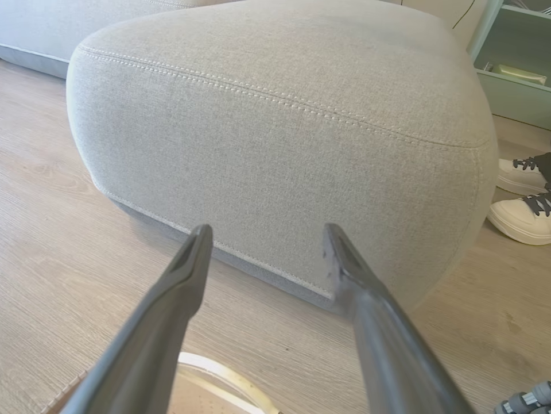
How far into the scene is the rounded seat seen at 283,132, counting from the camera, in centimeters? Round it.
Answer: 27 cm
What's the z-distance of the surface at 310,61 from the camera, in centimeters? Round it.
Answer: 29 cm
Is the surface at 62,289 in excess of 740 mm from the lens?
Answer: No
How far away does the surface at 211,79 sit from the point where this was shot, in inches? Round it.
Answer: 11 in
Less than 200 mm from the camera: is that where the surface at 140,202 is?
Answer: No
